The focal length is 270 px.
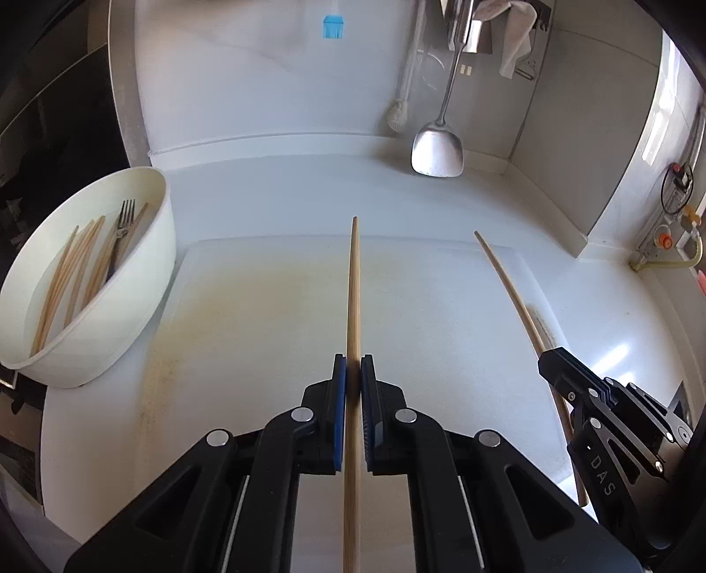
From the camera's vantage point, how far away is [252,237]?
26.2 centimetres

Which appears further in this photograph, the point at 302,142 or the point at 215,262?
the point at 302,142

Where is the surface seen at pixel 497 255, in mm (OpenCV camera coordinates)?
(172, -47, 290)

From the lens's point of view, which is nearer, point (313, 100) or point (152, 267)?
point (152, 267)

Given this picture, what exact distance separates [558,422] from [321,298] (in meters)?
0.24

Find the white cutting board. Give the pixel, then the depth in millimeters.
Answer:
[247, 318], 204 millimeters

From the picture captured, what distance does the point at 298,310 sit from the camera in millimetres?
213

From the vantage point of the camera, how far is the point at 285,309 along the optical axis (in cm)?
21.3

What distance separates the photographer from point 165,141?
1.136ft

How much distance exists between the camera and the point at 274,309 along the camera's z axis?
0.695 feet

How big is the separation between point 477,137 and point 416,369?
492mm

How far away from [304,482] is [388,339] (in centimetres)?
12.0

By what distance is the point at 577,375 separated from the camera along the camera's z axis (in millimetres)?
109

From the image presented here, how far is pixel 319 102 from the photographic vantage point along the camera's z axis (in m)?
0.36

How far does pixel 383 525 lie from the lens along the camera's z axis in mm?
120

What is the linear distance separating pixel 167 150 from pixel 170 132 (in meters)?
0.04

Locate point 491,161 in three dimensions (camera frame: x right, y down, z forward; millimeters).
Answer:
(295, -283, 473)

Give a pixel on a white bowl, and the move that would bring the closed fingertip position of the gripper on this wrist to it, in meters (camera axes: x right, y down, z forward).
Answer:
[149, 246], offset (-0.159, -0.073, 0.036)

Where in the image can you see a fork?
(121, 229)

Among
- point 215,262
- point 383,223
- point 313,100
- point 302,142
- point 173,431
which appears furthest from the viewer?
point 302,142

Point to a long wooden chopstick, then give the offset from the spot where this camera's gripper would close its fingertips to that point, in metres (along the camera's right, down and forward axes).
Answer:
(354, 287), offset (0.001, -0.039, 0.029)
